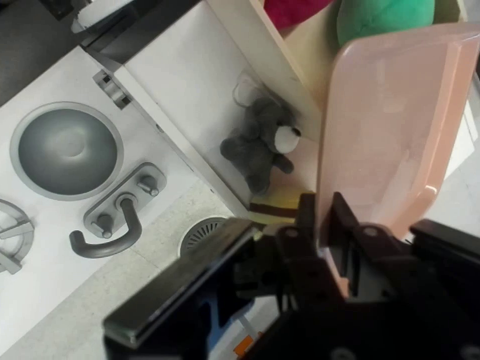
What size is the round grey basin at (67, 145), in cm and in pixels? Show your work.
Real span ≈ 15.8 cm
Edges: (66, 102), (66, 200)
Span in pixels = 200 − 102 = 98 px
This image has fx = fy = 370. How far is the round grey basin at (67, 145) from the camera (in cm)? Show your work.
Depth = focal length × real span / span in pixels = 370 × 15.8 / 98 = 59.7 cm
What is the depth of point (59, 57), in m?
0.893
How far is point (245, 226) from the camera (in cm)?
12.4
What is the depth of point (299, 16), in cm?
22.6
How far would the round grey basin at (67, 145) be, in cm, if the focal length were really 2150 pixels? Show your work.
Depth = focal length × real span / span in pixels = 2150 × 15.8 / 98 = 346.6 cm
